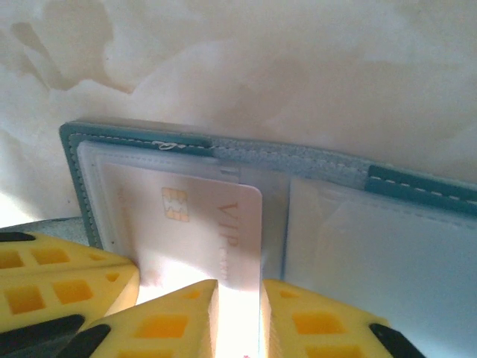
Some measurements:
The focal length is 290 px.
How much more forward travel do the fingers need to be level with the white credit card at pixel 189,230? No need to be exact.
That'd be 1 cm.
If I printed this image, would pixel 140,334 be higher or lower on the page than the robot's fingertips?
In the image, pixel 140,334 appears lower than the robot's fingertips.
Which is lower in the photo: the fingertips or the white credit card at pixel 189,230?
In the photo, the fingertips appear lower than the white credit card at pixel 189,230.
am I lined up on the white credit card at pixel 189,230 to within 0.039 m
Yes
